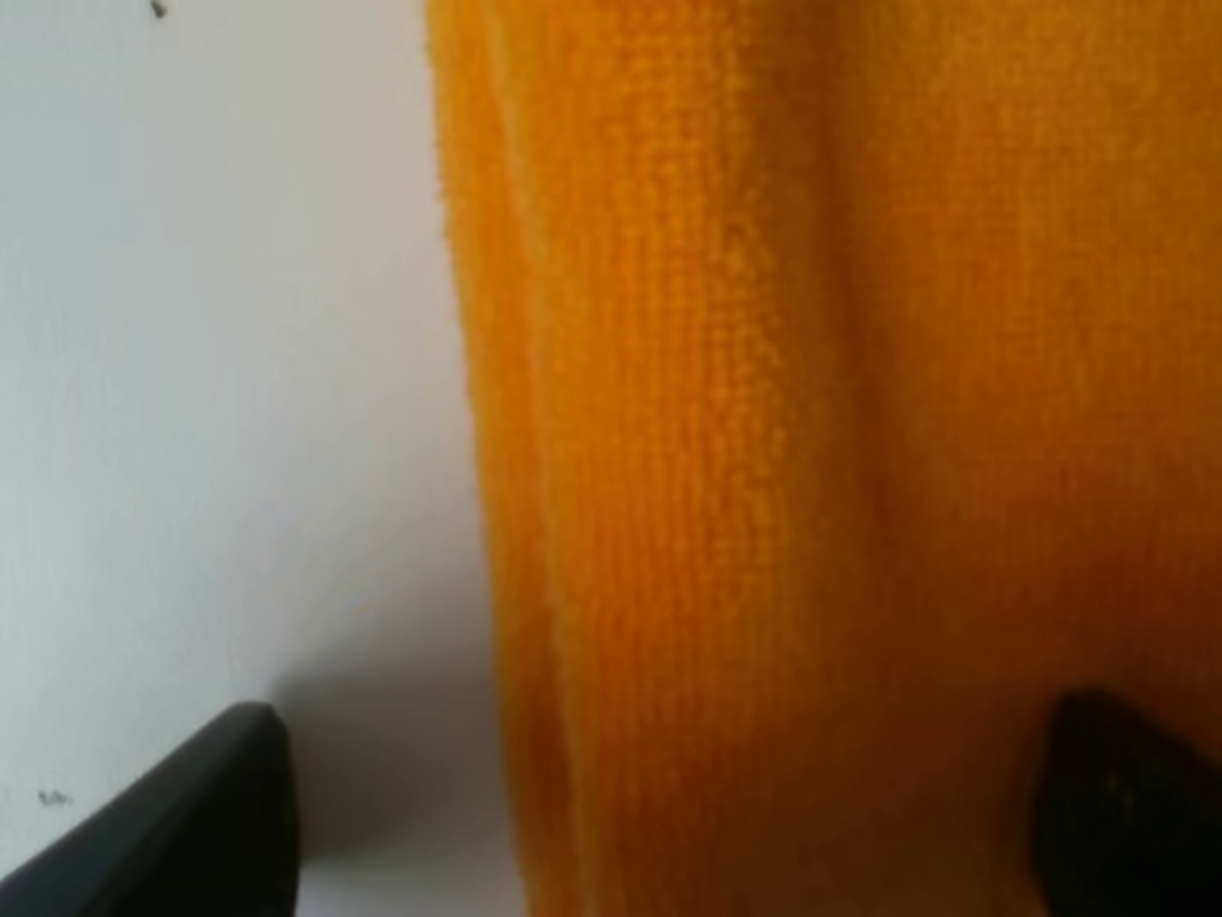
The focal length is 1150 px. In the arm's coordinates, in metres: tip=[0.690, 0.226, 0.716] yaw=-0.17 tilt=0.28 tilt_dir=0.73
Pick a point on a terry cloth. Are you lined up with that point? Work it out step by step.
Terry cloth: pixel (802, 383)
Spot straight below the gripper: (652, 748)
Error right in the image: about 0.008 m
Error up in the image: about 0.042 m
Image right, in the arm's axes = (cos(yaw), sin(yaw)) = (cos(-0.17), sin(-0.17)) = (0.986, -0.169)
Image up, in the arm's axes = (-sin(yaw), cos(yaw)) = (0.169, 0.986)
Move = error right * image right + error up * image up = 0.008 * (0.986, -0.169) + 0.042 * (0.169, 0.986) = (0.015, 0.040) m
Goal = tip + move = (0.690, 0.226) + (0.015, 0.040) = (0.705, 0.266) m
Length of the move = sqrt(0.015^2 + 0.040^2) = 0.043 m
Lined up (within 0.02 m)? 0.043 >= 0.02, so no
